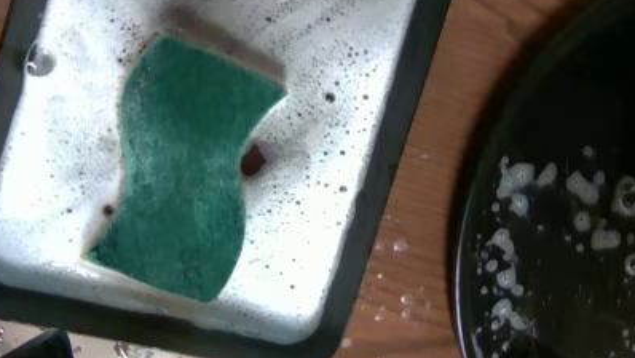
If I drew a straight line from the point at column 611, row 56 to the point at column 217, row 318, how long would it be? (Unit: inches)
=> 11 inches
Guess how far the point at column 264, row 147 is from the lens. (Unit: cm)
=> The point at column 264, row 147 sits about 27 centimeters away.
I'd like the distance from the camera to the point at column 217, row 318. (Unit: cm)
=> 28 centimeters.
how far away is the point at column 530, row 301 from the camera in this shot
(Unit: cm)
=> Its depth is about 33 centimeters.
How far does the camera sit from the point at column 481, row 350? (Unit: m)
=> The point at column 481, row 350 sits about 0.33 meters away.
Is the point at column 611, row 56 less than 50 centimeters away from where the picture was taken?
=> yes
